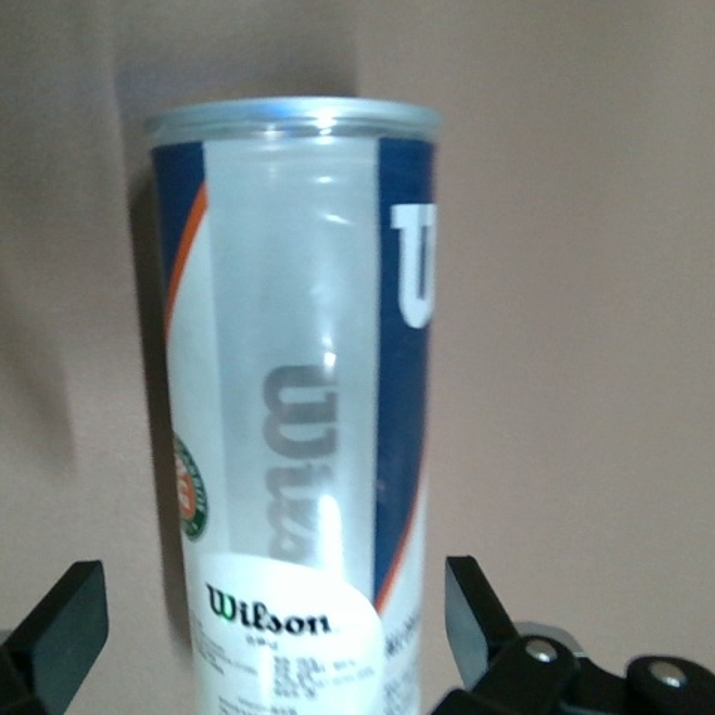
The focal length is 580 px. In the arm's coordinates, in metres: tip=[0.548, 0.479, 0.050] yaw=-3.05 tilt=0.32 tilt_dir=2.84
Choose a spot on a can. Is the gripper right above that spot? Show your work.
Can: pixel (300, 209)
Going straight down, the gripper lands at: (277, 569)
Offset right in the image ≈ 0.005 m
Offset up in the image ≈ 0.099 m
Image right, in the arm's axes = (cos(yaw), sin(yaw)) = (cos(-3.05), sin(-3.05)) = (-0.996, -0.091)
Image up, in the arm's axes = (-sin(yaw), cos(yaw)) = (0.091, -0.996)
Move = offset right × image right + offset up × image up = 0.005 × (-0.996, -0.091) + 0.099 × (0.091, -0.996) = (0.004, -0.099) m
Goal = tip + move = (0.548, 0.479) + (0.004, -0.099) = (0.552, 0.380) m
Distance to move = √(0.004² + (-0.099)²) = 0.099 m
Lined up (within 0.02 m)? 0.099 ≥ 0.02, so no
